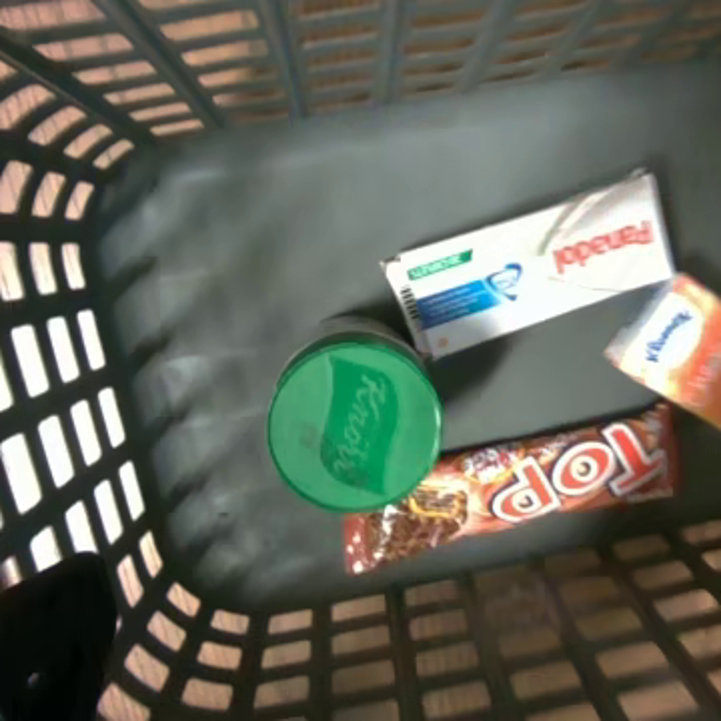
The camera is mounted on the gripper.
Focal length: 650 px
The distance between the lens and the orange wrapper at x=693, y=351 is 0.308 m.
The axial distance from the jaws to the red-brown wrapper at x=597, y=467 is 0.196 m.
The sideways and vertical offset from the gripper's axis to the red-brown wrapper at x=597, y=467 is 0.088 m right and 0.117 m down.
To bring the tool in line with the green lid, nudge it left.
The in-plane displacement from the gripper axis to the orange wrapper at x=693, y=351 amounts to 0.129 m right and 0.059 m down.
